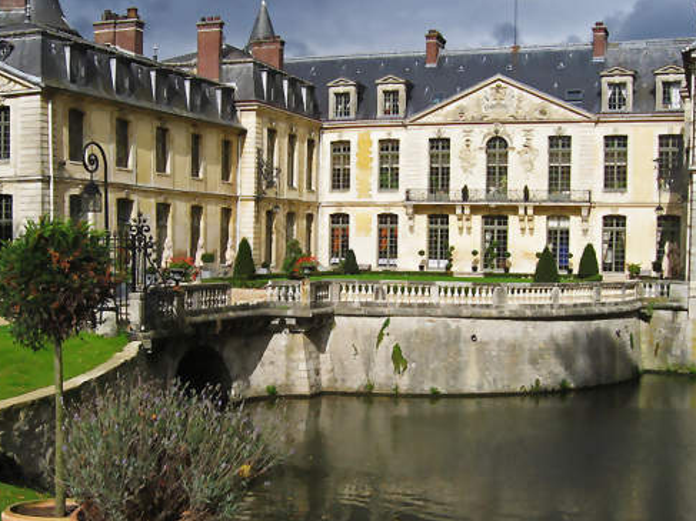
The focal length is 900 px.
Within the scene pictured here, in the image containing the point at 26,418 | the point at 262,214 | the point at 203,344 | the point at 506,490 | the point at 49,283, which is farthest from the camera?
the point at 262,214

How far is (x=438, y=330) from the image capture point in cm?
2023

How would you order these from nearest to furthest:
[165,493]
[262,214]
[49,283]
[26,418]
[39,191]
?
[165,493], [49,283], [26,418], [39,191], [262,214]

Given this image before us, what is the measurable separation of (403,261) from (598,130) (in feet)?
27.7

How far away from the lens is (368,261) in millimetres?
34220

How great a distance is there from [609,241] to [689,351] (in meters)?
9.92

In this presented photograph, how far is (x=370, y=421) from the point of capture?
59.0 feet

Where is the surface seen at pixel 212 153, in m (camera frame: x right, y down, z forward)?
(-4.32, -3.41, 28.57)

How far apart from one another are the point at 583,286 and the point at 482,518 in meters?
9.91

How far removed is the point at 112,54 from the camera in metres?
24.0

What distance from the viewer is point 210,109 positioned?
28.6 meters

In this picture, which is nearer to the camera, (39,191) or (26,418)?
(26,418)

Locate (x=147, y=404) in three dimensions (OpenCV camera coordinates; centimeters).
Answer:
(-131, 94, 588)

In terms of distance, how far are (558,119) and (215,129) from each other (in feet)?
39.7

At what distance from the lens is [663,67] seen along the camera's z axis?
3065cm

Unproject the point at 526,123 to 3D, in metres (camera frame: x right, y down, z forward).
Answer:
(6.37, -4.90, 31.94)

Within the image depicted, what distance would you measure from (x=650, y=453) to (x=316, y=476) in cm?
583

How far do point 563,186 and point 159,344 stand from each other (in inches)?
791

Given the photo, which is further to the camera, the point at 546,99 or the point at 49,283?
the point at 546,99

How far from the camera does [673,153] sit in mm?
30924

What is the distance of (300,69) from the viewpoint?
121 ft

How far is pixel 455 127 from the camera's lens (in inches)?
1291

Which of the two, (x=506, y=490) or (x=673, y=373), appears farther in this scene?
(x=673, y=373)
